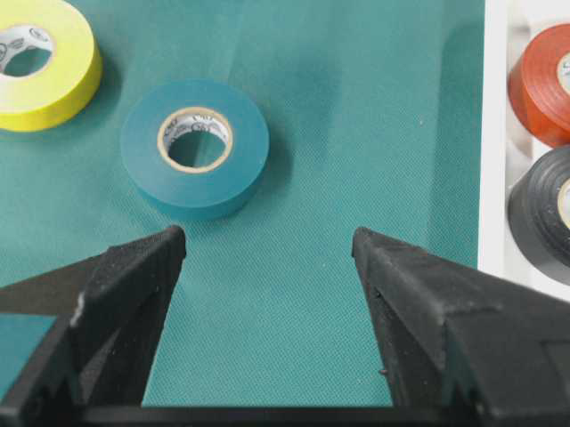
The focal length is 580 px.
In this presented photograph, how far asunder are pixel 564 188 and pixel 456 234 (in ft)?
0.18

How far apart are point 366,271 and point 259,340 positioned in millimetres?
133

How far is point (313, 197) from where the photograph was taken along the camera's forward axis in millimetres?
294

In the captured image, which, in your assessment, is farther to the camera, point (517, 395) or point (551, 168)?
point (551, 168)

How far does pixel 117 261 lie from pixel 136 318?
0.02m

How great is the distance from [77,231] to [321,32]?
175 millimetres

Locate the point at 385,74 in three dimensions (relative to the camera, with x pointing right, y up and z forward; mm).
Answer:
(58, 83, 324)

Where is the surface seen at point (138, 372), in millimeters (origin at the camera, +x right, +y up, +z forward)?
(-30, -31, 120)

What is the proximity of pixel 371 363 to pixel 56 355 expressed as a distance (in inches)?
7.99

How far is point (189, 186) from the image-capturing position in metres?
0.27

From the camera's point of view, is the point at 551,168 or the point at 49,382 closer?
the point at 49,382

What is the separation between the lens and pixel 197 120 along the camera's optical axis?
293mm

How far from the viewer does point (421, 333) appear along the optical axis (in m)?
0.10

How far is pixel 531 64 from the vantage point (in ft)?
1.00

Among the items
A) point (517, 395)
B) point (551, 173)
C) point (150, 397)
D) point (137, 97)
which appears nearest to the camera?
point (517, 395)

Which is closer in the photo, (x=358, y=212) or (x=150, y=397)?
(x=150, y=397)

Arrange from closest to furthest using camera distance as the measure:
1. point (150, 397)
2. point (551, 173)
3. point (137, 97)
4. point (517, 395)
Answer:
point (517, 395), point (150, 397), point (551, 173), point (137, 97)

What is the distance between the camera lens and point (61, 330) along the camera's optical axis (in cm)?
8.3

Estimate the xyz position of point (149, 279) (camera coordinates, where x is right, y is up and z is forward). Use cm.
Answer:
(-2.8, -1.2, 12.2)

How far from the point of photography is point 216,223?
0.28 m

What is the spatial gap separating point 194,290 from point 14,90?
5.27 inches

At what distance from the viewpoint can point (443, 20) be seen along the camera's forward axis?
34.1 cm

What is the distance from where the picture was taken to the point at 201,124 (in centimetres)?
29.8
